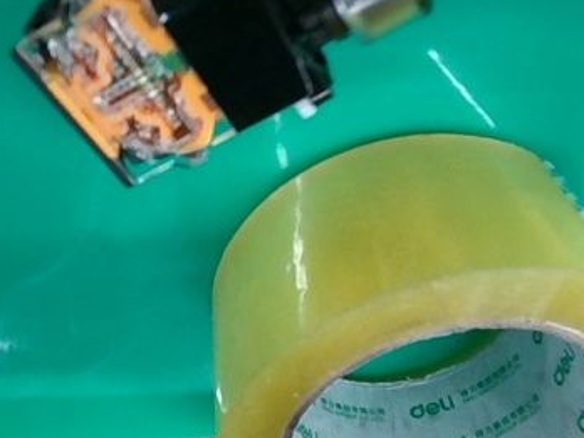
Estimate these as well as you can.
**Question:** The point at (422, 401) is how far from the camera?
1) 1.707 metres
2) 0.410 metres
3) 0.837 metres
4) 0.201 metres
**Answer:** 4) 0.201 metres

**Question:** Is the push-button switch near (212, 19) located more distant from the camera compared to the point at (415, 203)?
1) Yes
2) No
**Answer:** 2) No

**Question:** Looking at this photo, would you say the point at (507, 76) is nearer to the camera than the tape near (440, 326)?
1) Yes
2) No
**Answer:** 2) No

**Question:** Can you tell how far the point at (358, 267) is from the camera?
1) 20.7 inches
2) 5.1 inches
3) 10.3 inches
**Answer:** 2) 5.1 inches

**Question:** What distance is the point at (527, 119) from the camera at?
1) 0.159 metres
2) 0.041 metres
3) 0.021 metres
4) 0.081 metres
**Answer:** 1) 0.159 metres

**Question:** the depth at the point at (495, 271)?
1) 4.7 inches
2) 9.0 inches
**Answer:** 1) 4.7 inches

